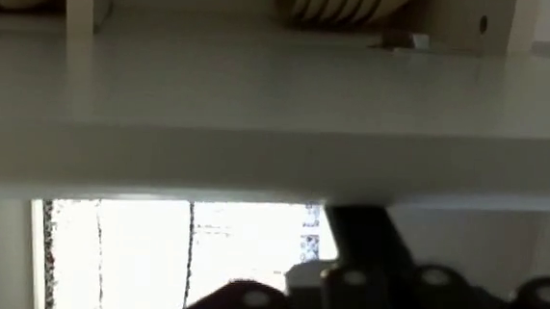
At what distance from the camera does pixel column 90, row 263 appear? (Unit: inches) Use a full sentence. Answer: The camera is separated from pixel column 90, row 263 by 107.0 inches.
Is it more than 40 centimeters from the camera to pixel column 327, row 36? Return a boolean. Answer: true
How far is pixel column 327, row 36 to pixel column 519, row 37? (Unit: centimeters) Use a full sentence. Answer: The real-world distance between pixel column 327, row 36 and pixel column 519, row 37 is approximately 16.5 centimeters.
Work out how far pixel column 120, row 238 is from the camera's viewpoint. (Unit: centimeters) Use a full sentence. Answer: From the viewpoint of this photo, pixel column 120, row 238 is 268.4 centimeters away.
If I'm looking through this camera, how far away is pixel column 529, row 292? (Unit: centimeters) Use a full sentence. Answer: Along the camera's viewing axis, pixel column 529, row 292 is 12.3 centimeters out.
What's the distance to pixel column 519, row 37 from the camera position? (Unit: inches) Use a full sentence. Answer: The z-distance from the camera to pixel column 519, row 37 is 21.5 inches.
